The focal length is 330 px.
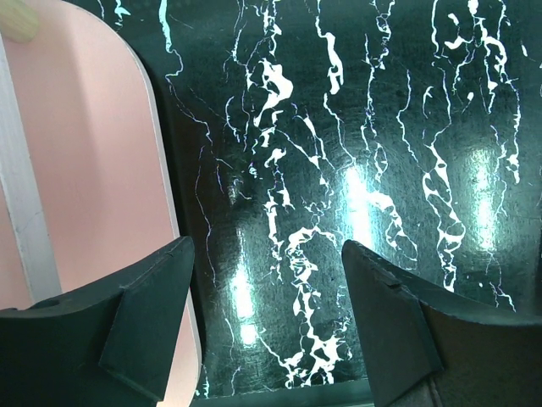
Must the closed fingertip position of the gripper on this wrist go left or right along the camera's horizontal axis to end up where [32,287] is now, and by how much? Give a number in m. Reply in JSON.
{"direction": "left", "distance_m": 0.081}

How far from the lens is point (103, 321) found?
0.071 m

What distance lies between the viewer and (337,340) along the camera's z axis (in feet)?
1.046

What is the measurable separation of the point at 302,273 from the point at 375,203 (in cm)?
9.4

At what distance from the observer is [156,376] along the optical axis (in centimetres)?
10.4

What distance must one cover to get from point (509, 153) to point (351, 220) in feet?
0.513

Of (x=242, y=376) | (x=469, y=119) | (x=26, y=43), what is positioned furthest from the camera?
(x=242, y=376)

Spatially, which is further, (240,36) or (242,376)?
(242,376)

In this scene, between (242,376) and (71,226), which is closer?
(71,226)

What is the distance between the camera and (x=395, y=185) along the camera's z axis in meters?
0.302

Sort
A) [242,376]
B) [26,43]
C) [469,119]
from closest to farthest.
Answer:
[26,43] < [469,119] < [242,376]

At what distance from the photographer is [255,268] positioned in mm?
311

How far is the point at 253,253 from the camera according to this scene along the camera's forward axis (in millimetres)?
309

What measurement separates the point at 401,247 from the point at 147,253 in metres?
0.229

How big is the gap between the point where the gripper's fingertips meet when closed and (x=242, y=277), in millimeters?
172

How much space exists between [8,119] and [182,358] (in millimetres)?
242

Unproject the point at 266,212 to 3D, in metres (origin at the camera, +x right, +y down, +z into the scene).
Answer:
(-0.005, 0.005, 0.305)

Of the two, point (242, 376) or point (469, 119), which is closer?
point (469, 119)

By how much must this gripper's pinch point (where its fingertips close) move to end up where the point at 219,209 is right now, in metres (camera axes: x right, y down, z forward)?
(-0.046, -0.017, 0.155)

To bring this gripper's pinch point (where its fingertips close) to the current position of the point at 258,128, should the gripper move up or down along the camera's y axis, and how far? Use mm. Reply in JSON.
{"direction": "up", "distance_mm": 89}

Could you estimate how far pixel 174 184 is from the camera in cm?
30.2

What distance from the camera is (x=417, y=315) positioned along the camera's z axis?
0.251ft

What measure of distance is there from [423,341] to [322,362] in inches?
10.89

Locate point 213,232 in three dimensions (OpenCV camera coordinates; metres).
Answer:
(-0.054, 0.024, 0.307)

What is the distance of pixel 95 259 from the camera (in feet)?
0.914

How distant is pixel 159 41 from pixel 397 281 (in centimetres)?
28.8

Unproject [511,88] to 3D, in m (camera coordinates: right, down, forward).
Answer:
(0.215, -0.106, 0.292)
